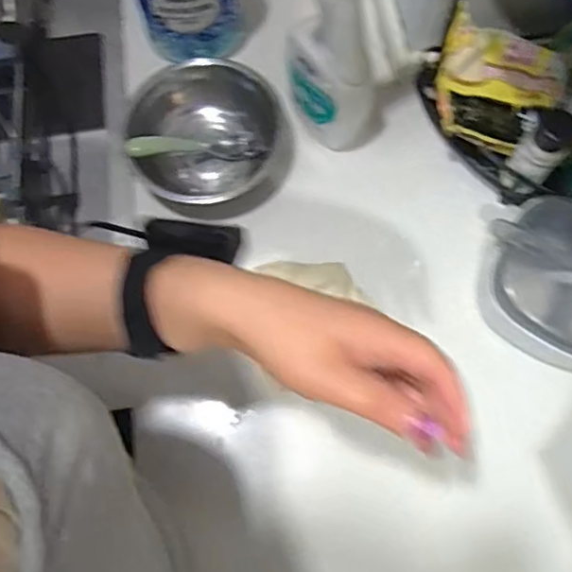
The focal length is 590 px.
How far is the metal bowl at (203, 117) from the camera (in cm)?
63.6
